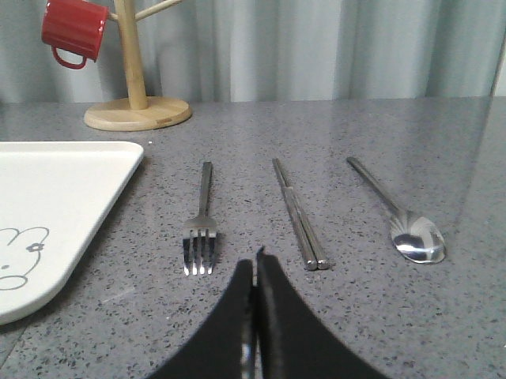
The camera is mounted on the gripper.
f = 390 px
Estimate the left/right move needed to align the gripper with the tray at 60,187.
1: 7in left
2: 7in right
1

Determine the axial distance between the fingertips and the tray.
1: 5in
2: 9in
3: 19in
4: 38in
2

Depth reading at the fork at 199,229?
1: 22in
2: 5in
3: 44in
4: 11in
4

Can you see if the fork at 199,229 is left of the fingertips?
1: Yes
2: No
1

